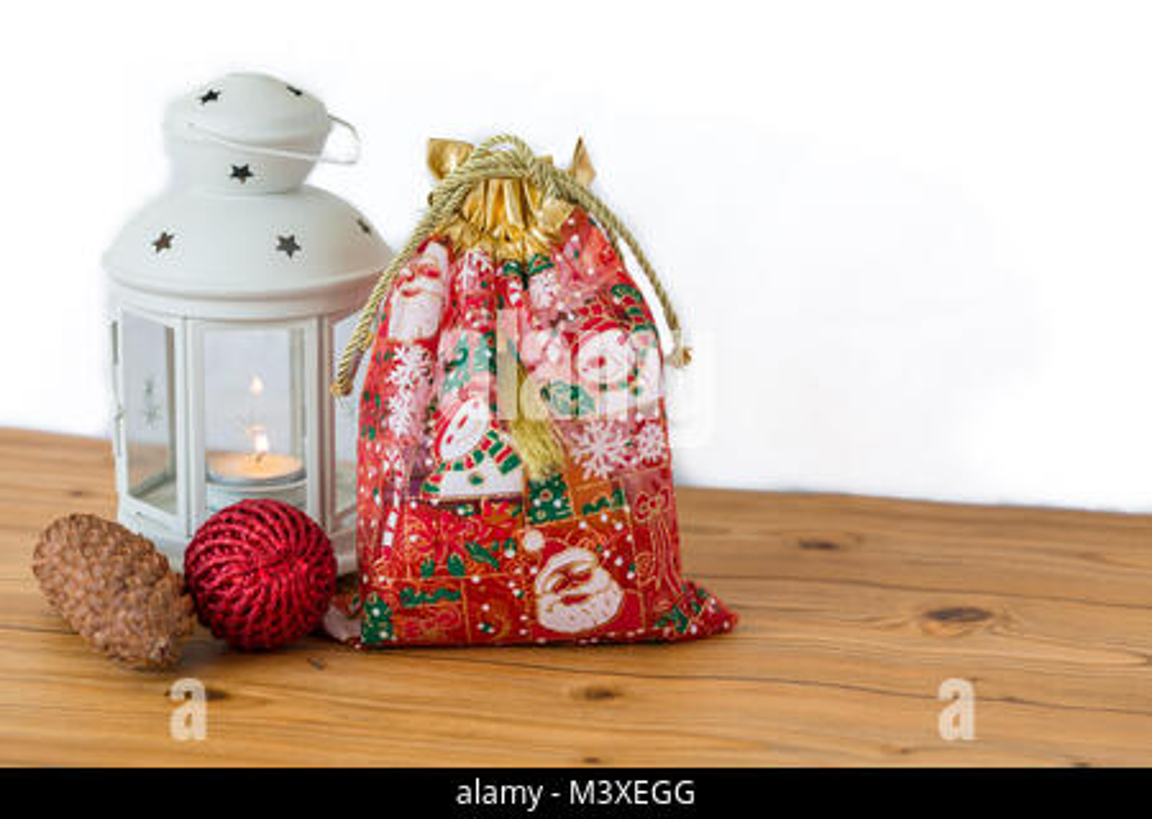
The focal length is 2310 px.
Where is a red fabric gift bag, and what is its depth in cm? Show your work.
Position in the image: (513, 423)
Edge pixels: (497, 142), (528, 638)
Size in the image = sqrt((528 - 497)^2 + (638 - 142)^2) = 497 px
Real size ≈ 20.8 cm
Depth = focal length * real size / size in the image = 2310 * 20.8 / 497 = 96.7 cm
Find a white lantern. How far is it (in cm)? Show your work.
Position in the image: (239, 321)
Edge pixels: (177, 561), (254, 75)
Size in the image = sqrt((254 - 177)^2 + (561 - 75)^2) = 492 px
Real size ≈ 21.6 cm
Depth = focal length * real size / size in the image = 2310 * 21.6 / 492 = 101.4 cm
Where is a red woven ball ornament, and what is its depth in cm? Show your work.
Position in the image: (259, 574)
Edge pixels: (193, 541), (326, 605)
Size in the image = sqrt((326 - 193)^2 + (605 - 541)^2) = 148 px
Real size ≈ 6.1 cm
Depth = focal length * real size / size in the image = 2310 * 6.1 / 148 = 95.2 cm
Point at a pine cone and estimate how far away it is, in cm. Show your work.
Position in the image: (113, 589)
Edge pixels: (47, 528), (180, 651)
Size in the image = sqrt((180 - 47)^2 + (651 - 528)^2) = 181 px
Real size ≈ 7.3 cm
Depth = focal length * real size / size in the image = 2310 * 7.3 / 181 = 93.2 cm
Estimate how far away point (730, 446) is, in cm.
119.6
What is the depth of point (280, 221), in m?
1.004
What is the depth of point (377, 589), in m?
0.967
